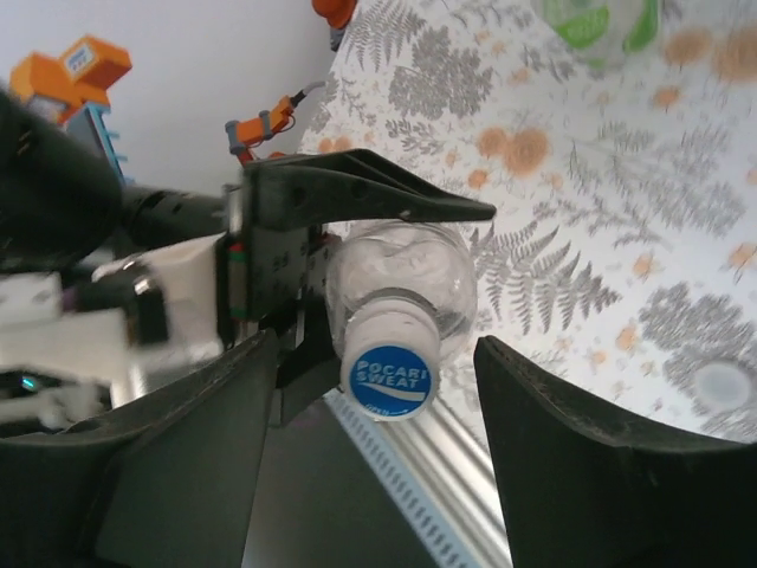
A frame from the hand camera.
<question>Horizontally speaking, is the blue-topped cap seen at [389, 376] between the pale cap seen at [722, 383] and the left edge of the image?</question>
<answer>yes</answer>
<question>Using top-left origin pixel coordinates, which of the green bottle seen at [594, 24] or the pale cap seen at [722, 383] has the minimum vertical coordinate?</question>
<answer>the green bottle</answer>
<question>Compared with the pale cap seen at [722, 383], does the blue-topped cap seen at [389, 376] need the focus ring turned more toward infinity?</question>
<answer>no</answer>
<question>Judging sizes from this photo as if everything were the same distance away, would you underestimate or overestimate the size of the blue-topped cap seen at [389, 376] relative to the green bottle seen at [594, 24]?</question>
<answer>overestimate</answer>
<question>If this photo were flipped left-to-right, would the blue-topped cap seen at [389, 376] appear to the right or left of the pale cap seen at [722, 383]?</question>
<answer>right</answer>
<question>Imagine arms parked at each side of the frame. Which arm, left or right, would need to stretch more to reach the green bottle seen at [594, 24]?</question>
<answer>left</answer>
